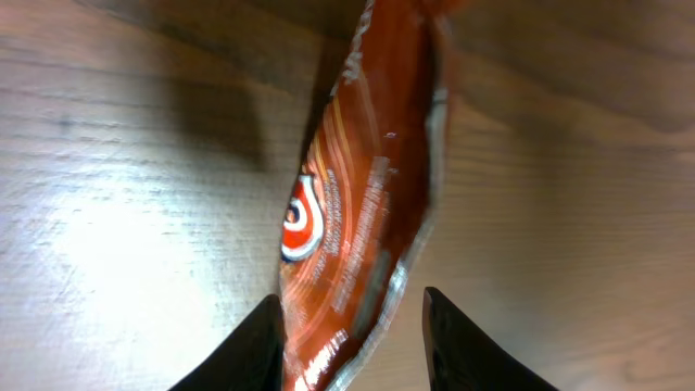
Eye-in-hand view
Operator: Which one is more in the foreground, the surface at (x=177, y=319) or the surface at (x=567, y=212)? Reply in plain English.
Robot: The nearer one is the surface at (x=177, y=319).
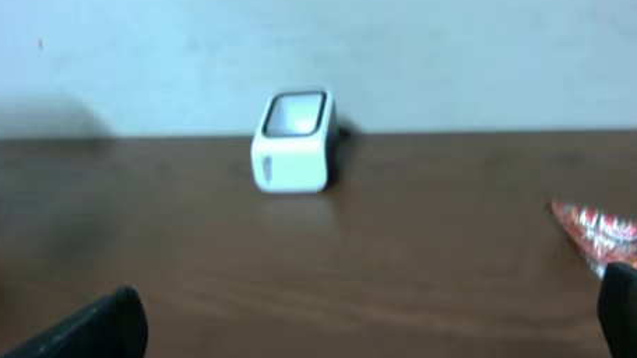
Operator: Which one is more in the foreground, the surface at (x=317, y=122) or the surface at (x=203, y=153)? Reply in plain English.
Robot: The nearer one is the surface at (x=317, y=122).
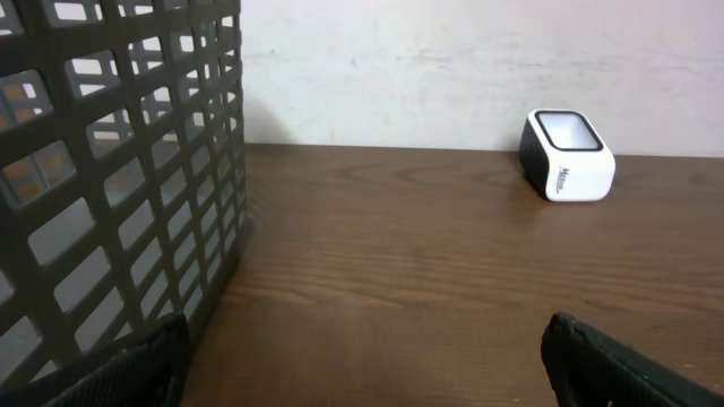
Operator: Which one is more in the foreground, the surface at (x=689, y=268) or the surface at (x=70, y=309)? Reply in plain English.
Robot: The nearer one is the surface at (x=70, y=309).
